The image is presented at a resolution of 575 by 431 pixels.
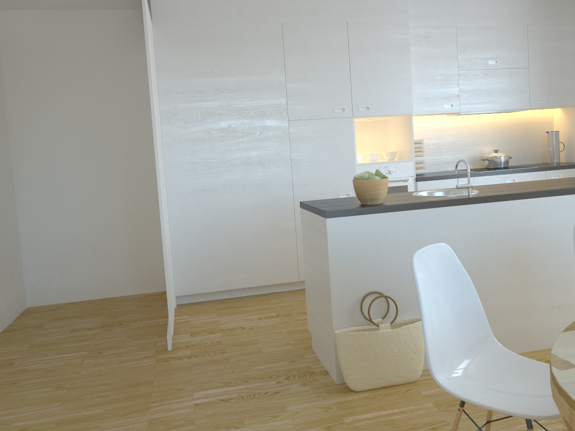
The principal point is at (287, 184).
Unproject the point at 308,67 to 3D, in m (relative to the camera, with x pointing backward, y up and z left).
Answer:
(-4.42, 1.04, -0.19)

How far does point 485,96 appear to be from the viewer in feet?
16.5

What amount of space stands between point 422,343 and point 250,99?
8.27 ft

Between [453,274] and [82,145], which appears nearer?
[453,274]

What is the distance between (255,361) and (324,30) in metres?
2.86

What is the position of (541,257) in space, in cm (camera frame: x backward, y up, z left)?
(-293, -43, -150)

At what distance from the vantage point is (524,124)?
18.3 feet

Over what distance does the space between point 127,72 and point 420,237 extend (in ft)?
10.6

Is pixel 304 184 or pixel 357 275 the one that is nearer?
pixel 357 275

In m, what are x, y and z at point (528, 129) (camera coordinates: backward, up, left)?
(-5.58, 0.61, -2.70)

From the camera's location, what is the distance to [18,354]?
344 cm

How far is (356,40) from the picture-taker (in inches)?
177

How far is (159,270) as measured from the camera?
4832mm

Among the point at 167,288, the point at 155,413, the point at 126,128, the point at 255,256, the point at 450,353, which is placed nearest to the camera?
the point at 450,353

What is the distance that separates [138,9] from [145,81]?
67 cm

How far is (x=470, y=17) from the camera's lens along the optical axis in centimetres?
494

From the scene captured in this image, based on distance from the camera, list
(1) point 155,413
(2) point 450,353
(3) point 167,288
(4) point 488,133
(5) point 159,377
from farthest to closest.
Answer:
(4) point 488,133 > (3) point 167,288 > (5) point 159,377 > (1) point 155,413 > (2) point 450,353

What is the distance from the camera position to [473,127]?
5.44 meters

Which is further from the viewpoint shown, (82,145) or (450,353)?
(82,145)

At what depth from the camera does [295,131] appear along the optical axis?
4.42 meters

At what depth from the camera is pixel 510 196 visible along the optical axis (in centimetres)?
287

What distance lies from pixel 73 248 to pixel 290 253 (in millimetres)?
2039

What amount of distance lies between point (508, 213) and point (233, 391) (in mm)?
1845
